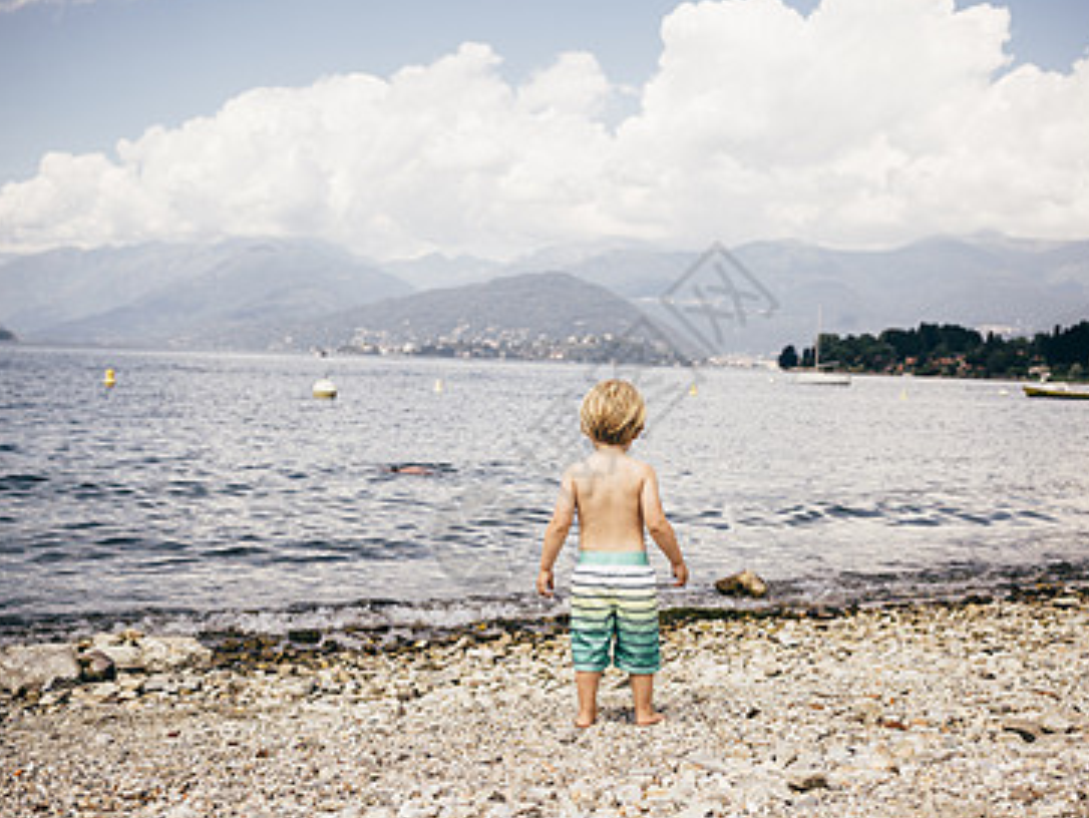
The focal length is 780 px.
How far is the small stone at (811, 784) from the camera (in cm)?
617.2
